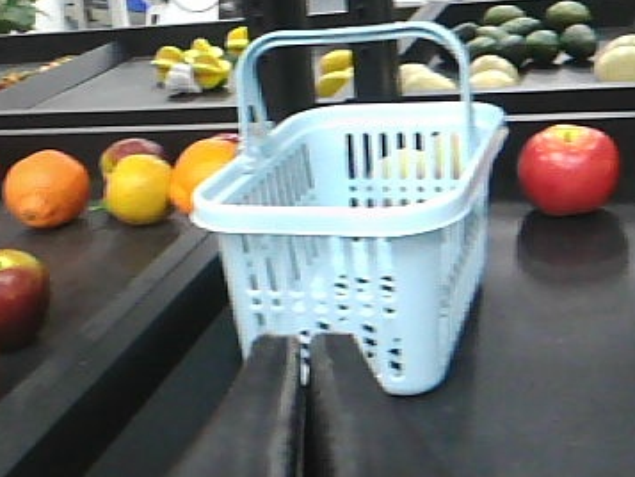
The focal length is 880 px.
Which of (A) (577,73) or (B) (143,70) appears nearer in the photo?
(A) (577,73)

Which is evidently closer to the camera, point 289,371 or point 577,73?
point 289,371

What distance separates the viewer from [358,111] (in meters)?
0.809

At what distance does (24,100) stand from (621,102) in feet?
3.642

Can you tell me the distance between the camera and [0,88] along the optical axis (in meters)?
1.761

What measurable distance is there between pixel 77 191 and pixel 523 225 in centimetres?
51.2

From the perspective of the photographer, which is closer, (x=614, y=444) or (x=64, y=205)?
(x=614, y=444)

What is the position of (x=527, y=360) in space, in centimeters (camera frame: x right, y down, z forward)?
(15.3, 8.9, 65.7)

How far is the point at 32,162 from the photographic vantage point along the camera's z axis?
1023mm

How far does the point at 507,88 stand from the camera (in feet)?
3.657

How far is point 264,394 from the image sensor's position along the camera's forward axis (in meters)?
0.098

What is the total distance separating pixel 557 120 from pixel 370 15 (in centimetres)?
24.9

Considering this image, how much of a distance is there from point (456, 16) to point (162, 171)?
95.1 centimetres

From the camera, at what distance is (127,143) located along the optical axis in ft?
3.560

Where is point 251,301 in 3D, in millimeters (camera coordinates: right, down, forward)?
(-48, 45, 635)

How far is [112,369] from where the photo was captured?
0.592 metres

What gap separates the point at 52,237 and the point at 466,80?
0.583m

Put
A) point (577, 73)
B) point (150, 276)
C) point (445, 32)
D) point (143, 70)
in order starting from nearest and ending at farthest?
point (445, 32)
point (150, 276)
point (577, 73)
point (143, 70)

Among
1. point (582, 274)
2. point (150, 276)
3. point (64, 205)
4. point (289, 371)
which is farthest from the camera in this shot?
point (64, 205)

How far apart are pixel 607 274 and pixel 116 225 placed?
55.2 cm

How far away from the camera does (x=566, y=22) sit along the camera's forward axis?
1.640 m

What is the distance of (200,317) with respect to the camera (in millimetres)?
710

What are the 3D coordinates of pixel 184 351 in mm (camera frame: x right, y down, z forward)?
(-104, 87, 686)
